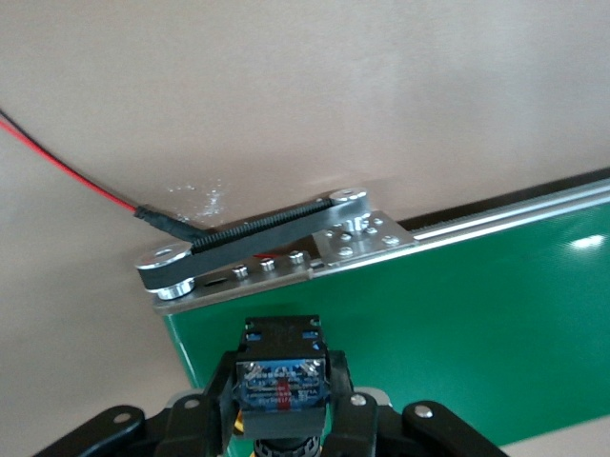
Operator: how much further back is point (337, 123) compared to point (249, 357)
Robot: 3.6 in
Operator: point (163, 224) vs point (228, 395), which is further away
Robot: point (163, 224)
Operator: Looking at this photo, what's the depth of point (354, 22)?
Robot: 8.3 in
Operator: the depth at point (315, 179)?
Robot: 9.3 in
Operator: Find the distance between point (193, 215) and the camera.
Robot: 9.2 in
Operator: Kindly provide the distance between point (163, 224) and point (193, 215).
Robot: 0.7 in
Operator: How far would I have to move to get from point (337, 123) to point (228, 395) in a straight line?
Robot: 6.5 in
